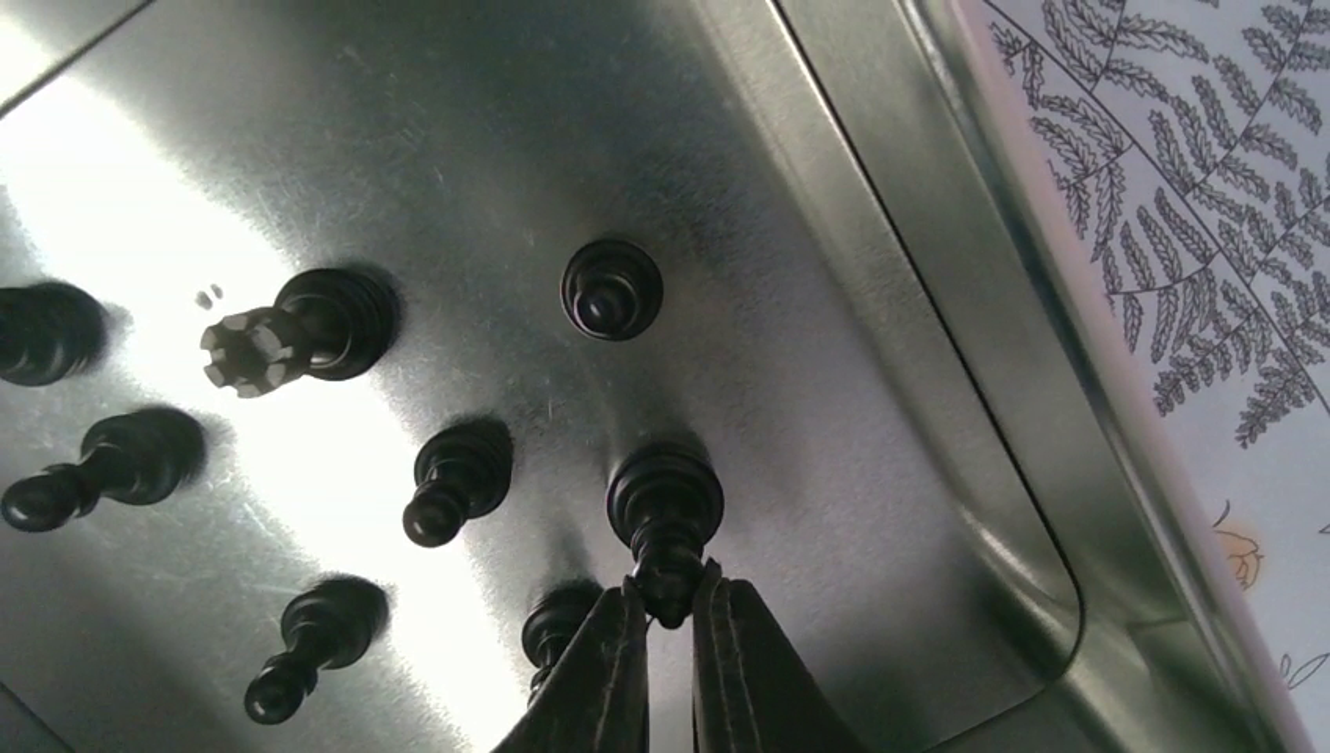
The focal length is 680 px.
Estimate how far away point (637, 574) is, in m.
0.10
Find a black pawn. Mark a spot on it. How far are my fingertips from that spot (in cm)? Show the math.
Where the fingertips would meet: pixel (681, 622), depth ~ 9.5 cm
Black pawn: pixel (334, 618), depth ~ 11.5 cm
Forward = object depth - fingertip depth = 11.5 - 9.5 = 2.0 cm
Right of the fingertips ~ -5.9 cm
Down from the fingertips ~ 0.7 cm
Straight-line distance = sqrt(forward**2 + right**2 + down**2) = sqrt(2.0**2 + (-5.9)**2 + 0.7**2) = 6.3 cm
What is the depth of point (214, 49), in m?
0.10
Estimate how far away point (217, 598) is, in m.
0.12
